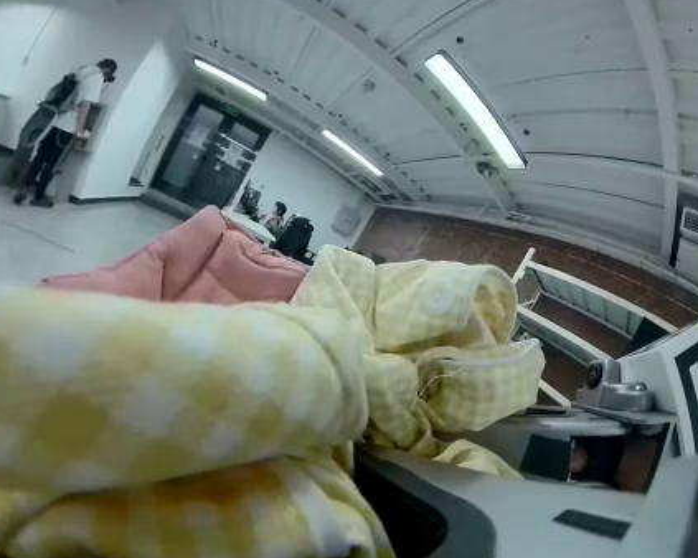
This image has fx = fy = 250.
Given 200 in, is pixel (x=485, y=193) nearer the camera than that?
Yes.

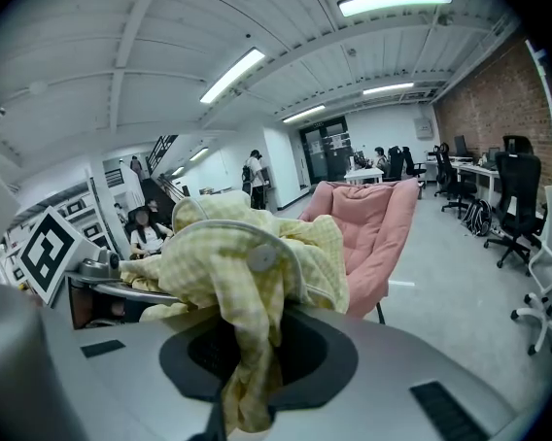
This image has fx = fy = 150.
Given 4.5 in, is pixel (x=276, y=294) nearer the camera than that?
Yes.

